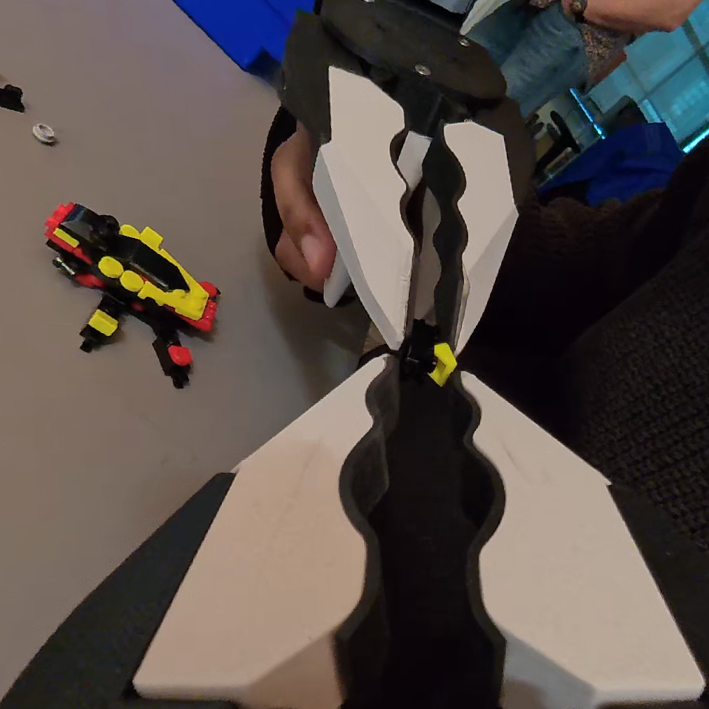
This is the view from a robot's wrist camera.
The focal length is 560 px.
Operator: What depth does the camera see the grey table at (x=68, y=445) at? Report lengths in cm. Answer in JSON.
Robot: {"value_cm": 20}
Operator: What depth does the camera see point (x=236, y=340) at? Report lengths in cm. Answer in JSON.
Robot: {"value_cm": 29}
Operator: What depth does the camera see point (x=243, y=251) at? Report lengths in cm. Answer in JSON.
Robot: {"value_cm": 34}
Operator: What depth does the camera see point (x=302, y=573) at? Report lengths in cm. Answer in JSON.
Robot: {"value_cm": 8}
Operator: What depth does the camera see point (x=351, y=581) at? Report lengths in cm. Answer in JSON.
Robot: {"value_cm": 7}
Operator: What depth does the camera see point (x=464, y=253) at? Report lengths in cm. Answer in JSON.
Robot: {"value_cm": 16}
